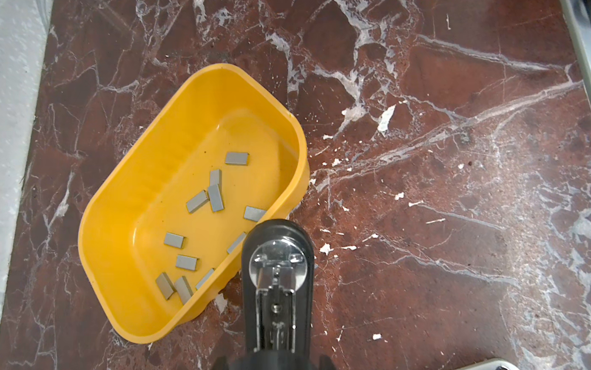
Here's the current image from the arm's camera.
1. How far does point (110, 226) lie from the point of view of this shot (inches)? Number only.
12.2
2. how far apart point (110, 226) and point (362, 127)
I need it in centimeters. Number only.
29.5
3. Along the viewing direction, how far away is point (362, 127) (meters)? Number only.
0.300
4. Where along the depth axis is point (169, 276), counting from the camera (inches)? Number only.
12.3
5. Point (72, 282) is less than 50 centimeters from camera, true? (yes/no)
Yes
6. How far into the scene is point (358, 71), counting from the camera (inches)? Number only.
12.5
